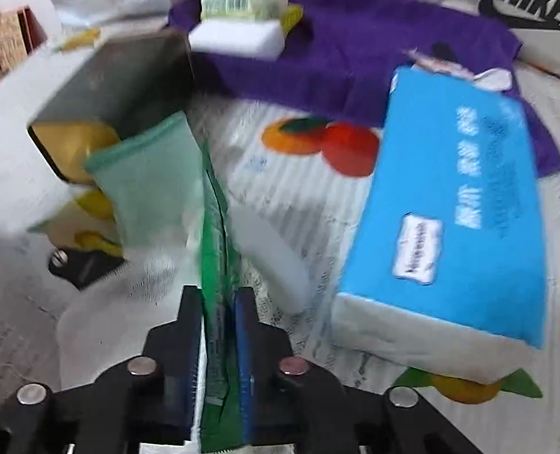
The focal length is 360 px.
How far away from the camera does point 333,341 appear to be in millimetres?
159

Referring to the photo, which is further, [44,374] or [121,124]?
[121,124]

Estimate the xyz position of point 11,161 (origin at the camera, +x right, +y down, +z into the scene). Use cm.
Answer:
(-24.4, -5.9, 25.4)

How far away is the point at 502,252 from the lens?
0.389ft

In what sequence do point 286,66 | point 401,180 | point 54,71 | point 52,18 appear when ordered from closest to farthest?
1. point 401,180
2. point 286,66
3. point 54,71
4. point 52,18

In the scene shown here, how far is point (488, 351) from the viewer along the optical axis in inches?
4.46

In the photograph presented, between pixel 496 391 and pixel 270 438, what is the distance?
0.14m

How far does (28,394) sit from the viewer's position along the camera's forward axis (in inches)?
2.23

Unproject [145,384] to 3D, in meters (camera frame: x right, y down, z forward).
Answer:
(-0.029, 0.036, 0.070)

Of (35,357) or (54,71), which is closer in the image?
(35,357)

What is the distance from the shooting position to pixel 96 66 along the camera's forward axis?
0.21 metres

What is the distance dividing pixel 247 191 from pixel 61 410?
0.17 m

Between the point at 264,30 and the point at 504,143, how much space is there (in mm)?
214

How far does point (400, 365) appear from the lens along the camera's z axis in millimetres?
153

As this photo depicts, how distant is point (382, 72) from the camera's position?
28.0cm

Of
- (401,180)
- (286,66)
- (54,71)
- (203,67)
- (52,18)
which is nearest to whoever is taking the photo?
(401,180)

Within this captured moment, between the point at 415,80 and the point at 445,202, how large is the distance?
93 millimetres

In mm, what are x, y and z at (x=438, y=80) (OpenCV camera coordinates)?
(97, -83, 183)

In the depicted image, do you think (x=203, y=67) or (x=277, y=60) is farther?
(x=203, y=67)

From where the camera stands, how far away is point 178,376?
0.08m

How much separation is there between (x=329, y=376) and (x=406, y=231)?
0.226ft

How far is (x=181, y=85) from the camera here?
24.8cm

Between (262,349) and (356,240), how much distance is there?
0.199ft
